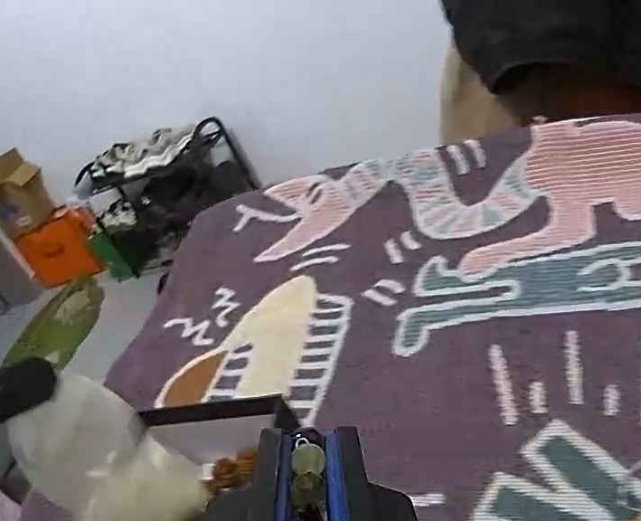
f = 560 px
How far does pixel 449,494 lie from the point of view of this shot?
262 mm.
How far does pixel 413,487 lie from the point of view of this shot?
273 mm.
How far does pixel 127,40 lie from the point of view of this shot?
1821 mm.
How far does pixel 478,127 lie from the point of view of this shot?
629 mm.
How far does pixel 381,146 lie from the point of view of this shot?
1889 mm.
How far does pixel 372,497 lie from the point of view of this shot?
95 mm.
